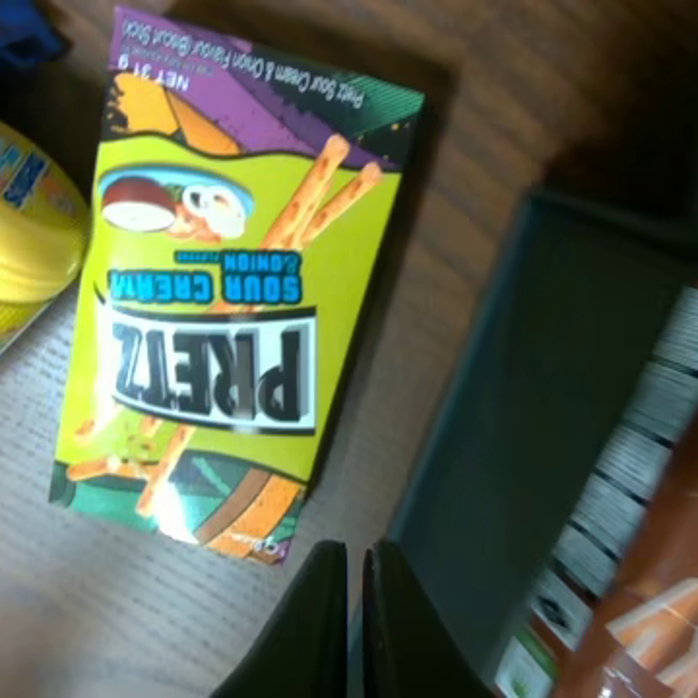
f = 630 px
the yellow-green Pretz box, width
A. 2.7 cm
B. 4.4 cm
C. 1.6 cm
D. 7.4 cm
D

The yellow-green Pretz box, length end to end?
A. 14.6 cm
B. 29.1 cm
A

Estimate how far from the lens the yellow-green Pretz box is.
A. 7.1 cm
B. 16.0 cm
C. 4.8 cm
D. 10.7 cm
B

